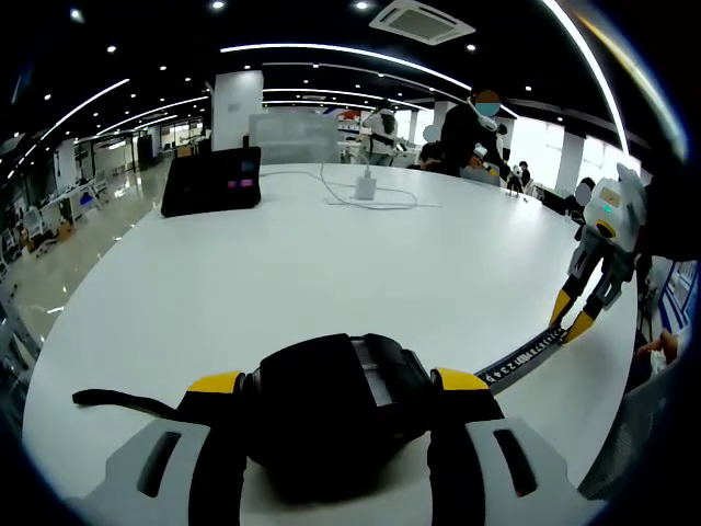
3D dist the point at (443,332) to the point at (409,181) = 768 millimeters
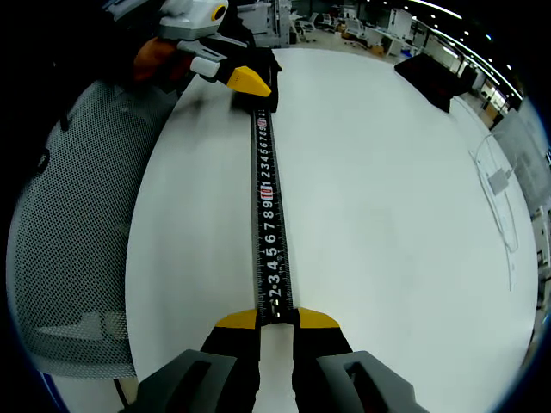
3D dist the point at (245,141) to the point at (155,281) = 170 millimeters
